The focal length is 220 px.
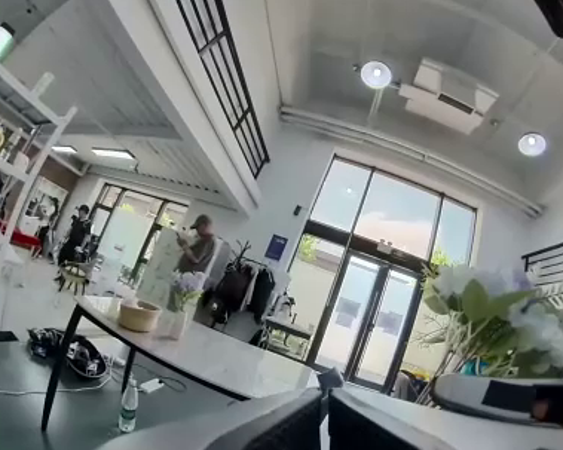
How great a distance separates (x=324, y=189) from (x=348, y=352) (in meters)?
3.369

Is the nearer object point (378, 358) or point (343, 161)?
point (378, 358)

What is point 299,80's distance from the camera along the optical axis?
4.662 m

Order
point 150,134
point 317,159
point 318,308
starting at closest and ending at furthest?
1. point 150,134
2. point 318,308
3. point 317,159

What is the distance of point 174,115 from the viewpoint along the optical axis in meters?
2.302

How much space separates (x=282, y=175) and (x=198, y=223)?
242.8 cm

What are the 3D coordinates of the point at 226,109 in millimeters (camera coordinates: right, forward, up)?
(-813, 3257, 1681)

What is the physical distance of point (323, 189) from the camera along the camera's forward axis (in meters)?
4.836

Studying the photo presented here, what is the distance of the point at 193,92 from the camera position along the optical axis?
2303 mm

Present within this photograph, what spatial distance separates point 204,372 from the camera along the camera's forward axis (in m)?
0.660

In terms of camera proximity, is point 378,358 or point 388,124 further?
point 388,124

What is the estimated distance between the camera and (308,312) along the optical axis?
154.42 inches

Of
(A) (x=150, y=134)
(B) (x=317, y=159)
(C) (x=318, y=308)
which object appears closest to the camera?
(A) (x=150, y=134)

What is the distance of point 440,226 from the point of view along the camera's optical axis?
4188 mm

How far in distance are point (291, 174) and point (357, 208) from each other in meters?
1.533

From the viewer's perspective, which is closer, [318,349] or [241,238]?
[318,349]

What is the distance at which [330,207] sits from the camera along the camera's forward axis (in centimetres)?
464.5

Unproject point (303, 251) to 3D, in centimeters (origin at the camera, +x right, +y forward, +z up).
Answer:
(42.8, 438.2, -51.5)

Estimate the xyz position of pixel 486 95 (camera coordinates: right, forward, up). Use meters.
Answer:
(3.273, 2.789, 2.460)

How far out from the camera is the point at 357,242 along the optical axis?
4.258 m

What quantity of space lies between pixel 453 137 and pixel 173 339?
6.091 m

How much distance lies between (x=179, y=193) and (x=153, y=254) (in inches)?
61.73

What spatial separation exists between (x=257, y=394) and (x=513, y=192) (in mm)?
5941
